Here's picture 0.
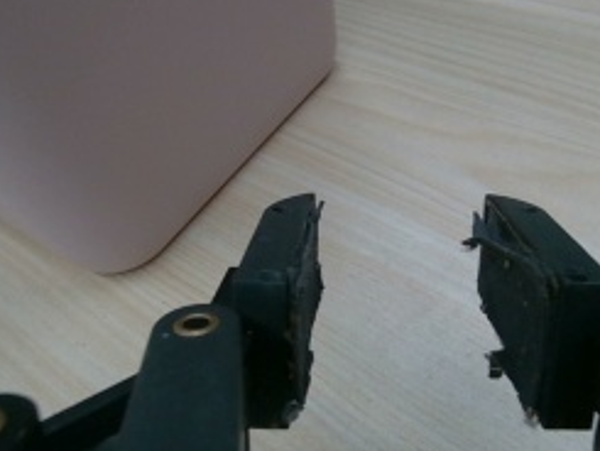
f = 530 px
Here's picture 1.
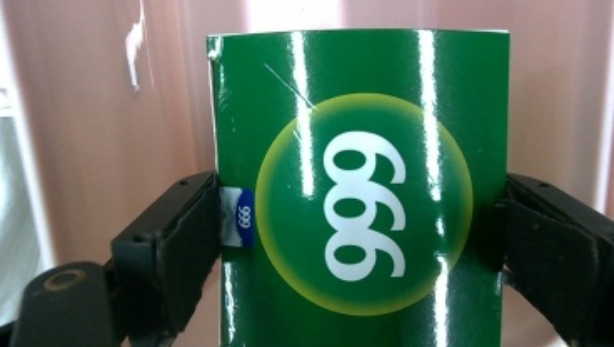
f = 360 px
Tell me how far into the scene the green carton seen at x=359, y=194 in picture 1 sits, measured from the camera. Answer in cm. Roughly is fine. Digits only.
8

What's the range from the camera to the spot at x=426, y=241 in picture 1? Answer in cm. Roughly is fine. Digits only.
8

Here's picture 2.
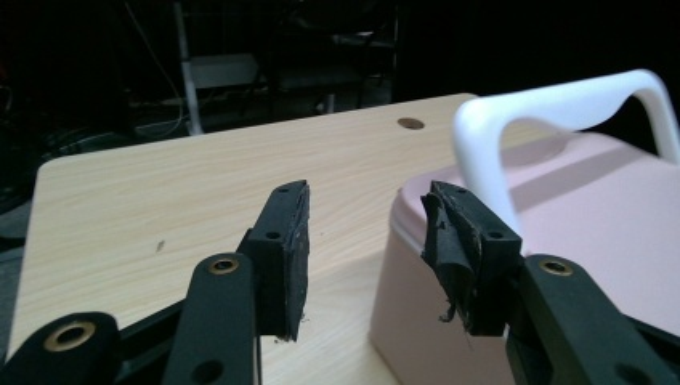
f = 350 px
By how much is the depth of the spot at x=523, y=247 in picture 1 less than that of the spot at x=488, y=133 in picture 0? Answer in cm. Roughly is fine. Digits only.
13

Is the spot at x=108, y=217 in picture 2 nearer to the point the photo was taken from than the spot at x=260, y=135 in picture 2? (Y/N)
Y

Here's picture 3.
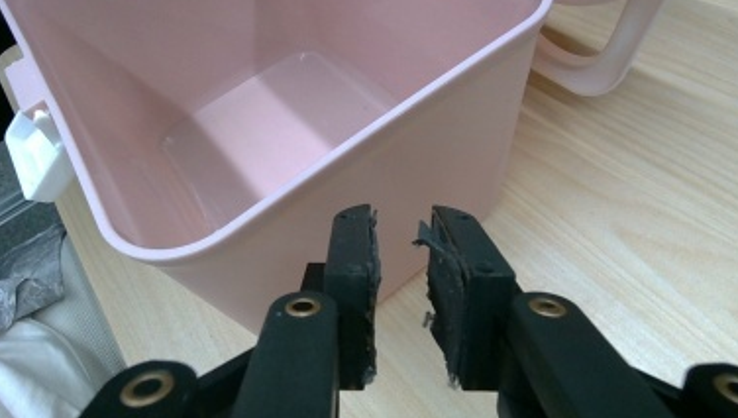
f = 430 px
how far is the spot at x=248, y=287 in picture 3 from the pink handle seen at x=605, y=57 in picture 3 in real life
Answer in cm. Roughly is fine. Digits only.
22

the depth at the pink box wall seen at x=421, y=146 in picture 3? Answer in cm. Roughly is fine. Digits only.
12

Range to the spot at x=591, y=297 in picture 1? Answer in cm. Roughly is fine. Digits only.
6

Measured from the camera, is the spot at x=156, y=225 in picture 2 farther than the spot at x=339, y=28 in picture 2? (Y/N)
N

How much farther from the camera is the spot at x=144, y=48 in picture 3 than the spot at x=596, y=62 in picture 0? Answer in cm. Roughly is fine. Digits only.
4

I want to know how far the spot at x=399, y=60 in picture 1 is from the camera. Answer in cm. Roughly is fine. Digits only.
8

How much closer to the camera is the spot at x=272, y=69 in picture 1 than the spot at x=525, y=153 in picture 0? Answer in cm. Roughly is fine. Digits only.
12

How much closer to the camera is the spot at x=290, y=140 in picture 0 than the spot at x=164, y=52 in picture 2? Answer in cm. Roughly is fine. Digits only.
148

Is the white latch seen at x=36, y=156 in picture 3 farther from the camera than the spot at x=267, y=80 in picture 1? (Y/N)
Y

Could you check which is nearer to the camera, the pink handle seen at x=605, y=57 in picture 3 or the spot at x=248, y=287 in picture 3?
spot at x=248, y=287 in picture 3

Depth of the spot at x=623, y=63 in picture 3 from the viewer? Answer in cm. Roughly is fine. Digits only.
22

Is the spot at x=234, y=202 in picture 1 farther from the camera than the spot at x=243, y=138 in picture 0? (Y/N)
N

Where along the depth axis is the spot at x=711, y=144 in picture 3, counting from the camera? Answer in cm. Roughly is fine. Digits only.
24

